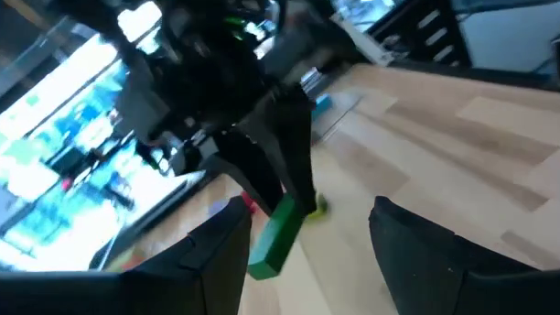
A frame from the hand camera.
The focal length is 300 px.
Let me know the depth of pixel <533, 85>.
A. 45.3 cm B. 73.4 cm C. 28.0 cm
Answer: C. 28.0 cm
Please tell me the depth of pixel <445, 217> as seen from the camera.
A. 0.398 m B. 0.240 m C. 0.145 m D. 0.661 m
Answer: B. 0.240 m
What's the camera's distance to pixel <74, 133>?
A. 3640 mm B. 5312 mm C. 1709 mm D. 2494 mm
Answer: A. 3640 mm
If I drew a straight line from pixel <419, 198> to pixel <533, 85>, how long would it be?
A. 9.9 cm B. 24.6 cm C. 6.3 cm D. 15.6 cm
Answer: D. 15.6 cm
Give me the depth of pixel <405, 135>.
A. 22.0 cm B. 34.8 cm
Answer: B. 34.8 cm
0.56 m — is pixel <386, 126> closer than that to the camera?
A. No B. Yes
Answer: B. Yes
